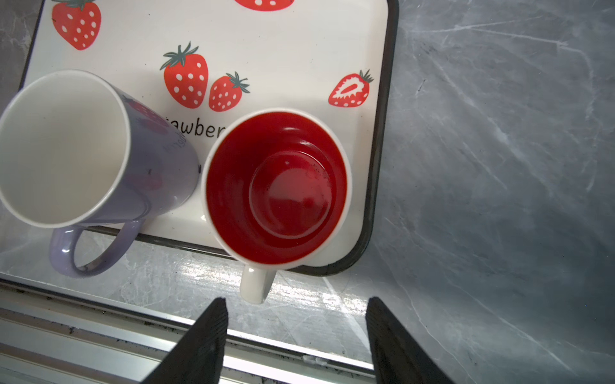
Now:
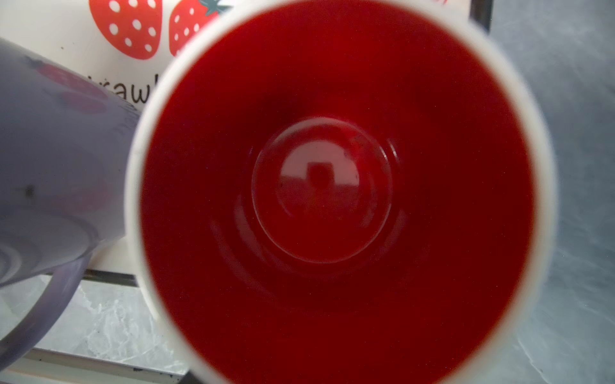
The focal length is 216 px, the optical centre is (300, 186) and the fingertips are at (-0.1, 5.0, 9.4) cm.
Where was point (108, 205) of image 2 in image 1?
[160, 188]
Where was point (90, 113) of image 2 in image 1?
[159, 134]
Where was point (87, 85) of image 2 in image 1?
[158, 118]
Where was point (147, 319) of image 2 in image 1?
[166, 276]
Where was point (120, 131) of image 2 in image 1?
[174, 146]
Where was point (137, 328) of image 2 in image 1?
[158, 282]
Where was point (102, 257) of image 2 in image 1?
[148, 226]
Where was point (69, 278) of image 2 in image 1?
[130, 234]
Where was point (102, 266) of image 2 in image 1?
[147, 232]
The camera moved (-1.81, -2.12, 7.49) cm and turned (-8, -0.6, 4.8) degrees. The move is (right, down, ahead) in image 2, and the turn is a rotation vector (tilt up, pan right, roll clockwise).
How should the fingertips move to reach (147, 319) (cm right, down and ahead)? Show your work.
Same point in image 1: (166, 276)
Lens distortion: small
Corrected for the turn = (166, 276) rotated by (8, 0.6, -4.8) degrees = (182, 252)
Disparity in y = 252 − 319 = -67 px
Pixels from centre = 252 − 186 = 66 px
Depth = (focal length × move down − pixels from centre × move ahead) ÷ disparity = (216 × (-2.12) − 66 × 7.49) ÷ (-67) = (-457.92 − 494.34) ÷ (-67) = -952.26 ÷ (-67) = 14.2 cm
Right of the camera ≈ -10.1 cm
Down from the camera ≈ 8.3 cm
Offset = (right, down, depth) − fingertips = (-10.1, 8.3, 14.2) − (-0.1, 5.0, 9.4) = (-10.0, 3.3, 4.8) cm
Between the fingers? no
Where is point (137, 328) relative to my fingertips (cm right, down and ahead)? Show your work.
Same point in image 1: (158, 282)
Lens distortion: small
Corrected for the turn = (158, 282) rotated by (8, 0.6, -4.8) degrees = (175, 258)
Disparity in y = 258 − 328 = -70 px
Pixels from centre = 258 − 186 = 72 px
Depth = (focal length × move down − pixels from centre × move ahead) ÷ disparity = (216 × (-2.12) − 72 × 7.49) ÷ (-70) = (-457.92 − 539.28) ÷ (-70) = -997.2 ÷ (-70) = 14.2 cm
Right of the camera ≈ -10.7 cm
Down from the camera ≈ 8.8 cm
Offset = (right, down, depth) − fingertips = (-10.7, 8.8, 14.2) − (-0.1, 5.0, 9.4) = (-10.6, 3.8, 4.8) cm
Between the fingers? no
